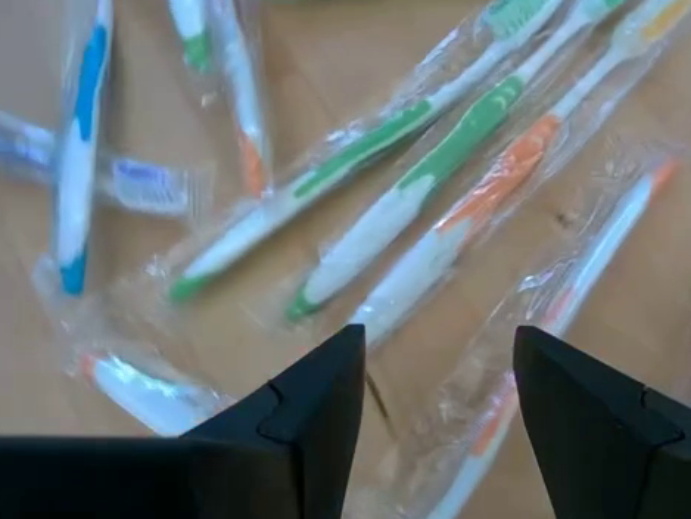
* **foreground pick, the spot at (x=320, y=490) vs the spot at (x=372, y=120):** The spot at (x=320, y=490).
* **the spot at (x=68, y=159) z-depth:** 199 mm.
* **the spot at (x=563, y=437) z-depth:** 77 mm.
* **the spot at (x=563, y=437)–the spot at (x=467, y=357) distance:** 81 mm.
